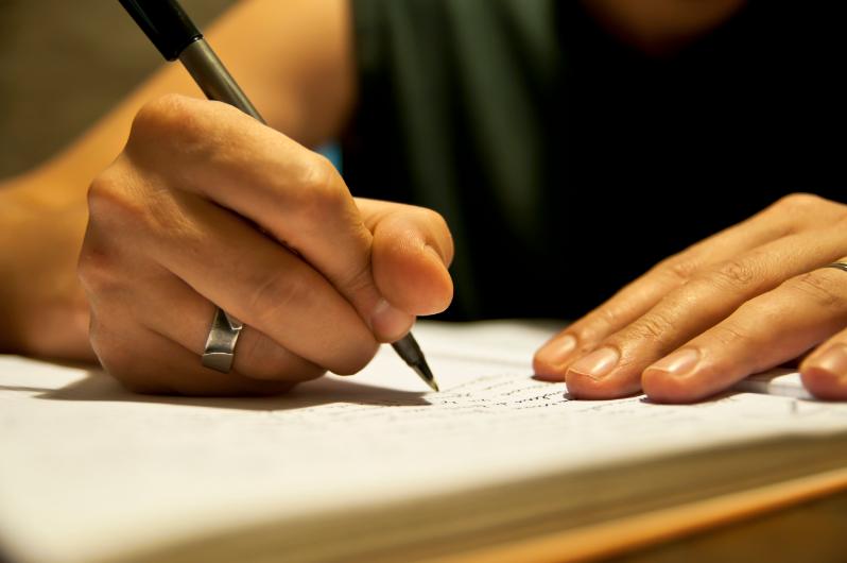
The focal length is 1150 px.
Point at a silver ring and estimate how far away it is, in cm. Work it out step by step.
Position in the image: (222, 341)
Endpoints: (215, 370), (227, 312)
Span in pixels = √((227 − 215)² + (370 − 312)²) = 59 px
True span ≈ 1.7 cm
Distance = focal length × true span ÷ span in pixels = 1150 × 1.7 ÷ 59 = 33.1 cm
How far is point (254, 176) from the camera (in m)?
0.311
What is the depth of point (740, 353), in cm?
33.0
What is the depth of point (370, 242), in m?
0.325
